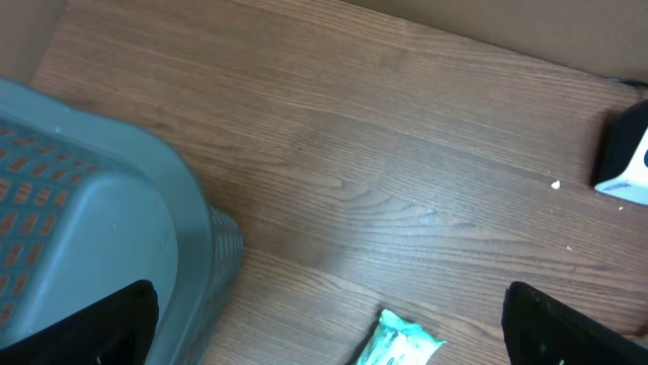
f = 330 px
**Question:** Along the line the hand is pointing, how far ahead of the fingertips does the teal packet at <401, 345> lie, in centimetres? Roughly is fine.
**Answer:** Looks like 19 cm.

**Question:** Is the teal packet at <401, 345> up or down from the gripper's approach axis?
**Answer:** You'd move down.

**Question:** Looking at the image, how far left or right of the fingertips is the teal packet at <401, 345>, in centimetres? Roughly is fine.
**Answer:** From here, 9 cm right.

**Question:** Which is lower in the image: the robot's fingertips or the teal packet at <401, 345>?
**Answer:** In the image, the teal packet at <401, 345> appears lower than the robot's fingertips.

